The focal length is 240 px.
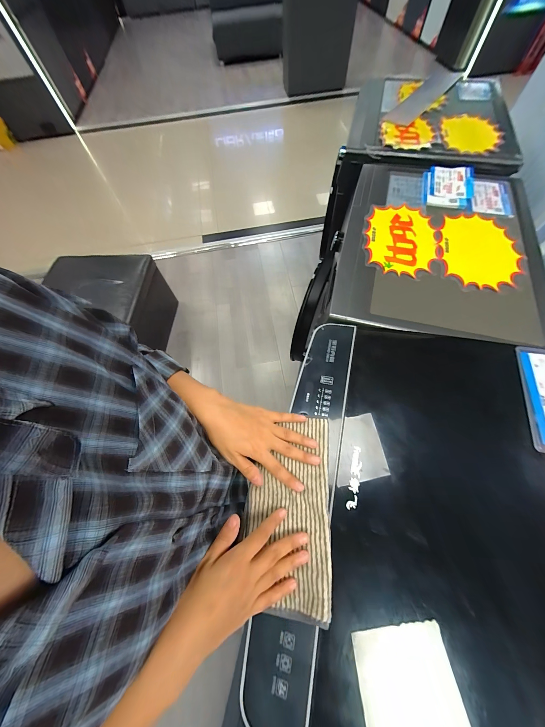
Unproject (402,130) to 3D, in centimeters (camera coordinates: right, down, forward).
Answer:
(46.3, -83.1, 83.8)

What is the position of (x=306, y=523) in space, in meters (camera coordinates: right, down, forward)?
(0.043, 0.207, 0.305)

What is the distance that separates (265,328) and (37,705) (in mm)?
1579

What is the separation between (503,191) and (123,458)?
1.07 m

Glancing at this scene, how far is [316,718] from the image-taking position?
0.24m

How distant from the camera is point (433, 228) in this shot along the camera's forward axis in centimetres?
59.5

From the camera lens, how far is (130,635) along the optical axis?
166 mm

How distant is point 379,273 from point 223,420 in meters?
0.47

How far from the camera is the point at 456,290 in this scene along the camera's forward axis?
0.51 meters

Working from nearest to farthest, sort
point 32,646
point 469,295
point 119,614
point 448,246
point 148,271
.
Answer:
1. point 32,646
2. point 119,614
3. point 469,295
4. point 448,246
5. point 148,271

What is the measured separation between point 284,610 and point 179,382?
306mm

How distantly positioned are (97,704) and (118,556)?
0.269ft

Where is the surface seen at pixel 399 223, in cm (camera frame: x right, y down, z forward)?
(33.1, -36.6, 61.6)

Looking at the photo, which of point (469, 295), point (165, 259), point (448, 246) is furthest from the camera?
point (165, 259)

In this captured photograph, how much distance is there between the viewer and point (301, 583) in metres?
0.28

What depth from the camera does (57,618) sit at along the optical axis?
12.1cm

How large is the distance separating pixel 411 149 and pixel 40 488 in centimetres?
115.6

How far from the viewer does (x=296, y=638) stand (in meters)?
0.27

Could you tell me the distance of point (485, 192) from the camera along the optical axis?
0.66m

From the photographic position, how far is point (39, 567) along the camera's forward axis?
0.12 m

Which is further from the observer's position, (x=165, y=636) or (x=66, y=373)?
(x=165, y=636)

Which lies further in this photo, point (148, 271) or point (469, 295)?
point (148, 271)

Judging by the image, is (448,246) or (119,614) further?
(448,246)
